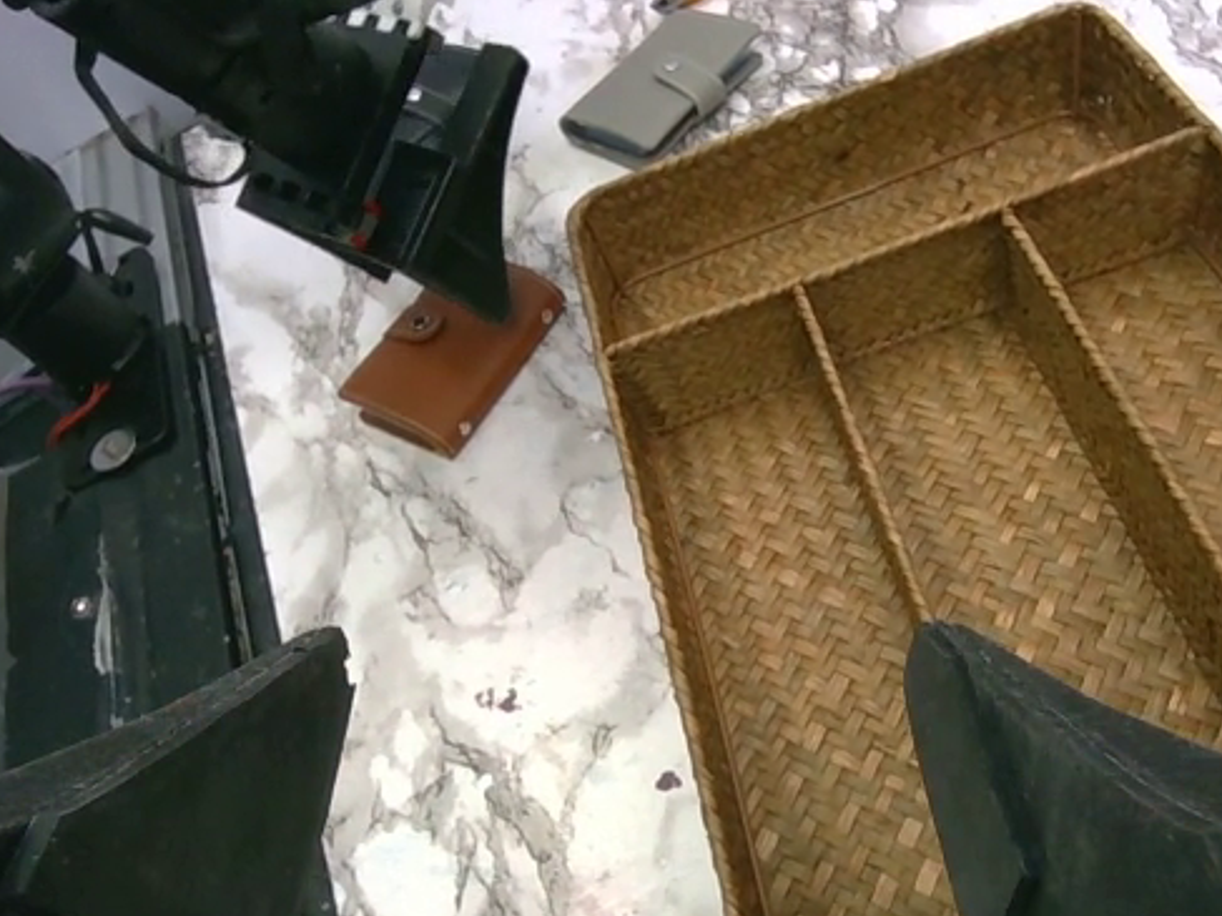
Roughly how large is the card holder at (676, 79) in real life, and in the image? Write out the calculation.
Physical size: about 11.1 cm
Edges: (596, 152), (737, 20)
Size in pixels = sqrt((737 - 596)^2 + (152 - 20)^2) = 193 px
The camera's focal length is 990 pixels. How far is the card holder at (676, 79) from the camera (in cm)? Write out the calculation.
Distance from the camera = focal length * physical size / size in pixels = 990 * 11.1 / 193 = 56.9 cm
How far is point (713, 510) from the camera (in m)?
0.421
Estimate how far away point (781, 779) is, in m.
0.353
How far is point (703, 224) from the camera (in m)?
0.481
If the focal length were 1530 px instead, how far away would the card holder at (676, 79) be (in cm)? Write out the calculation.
Distance from the camera = focal length * physical size / size in pixels = 1530 * 11.1 / 193 = 88.0 cm
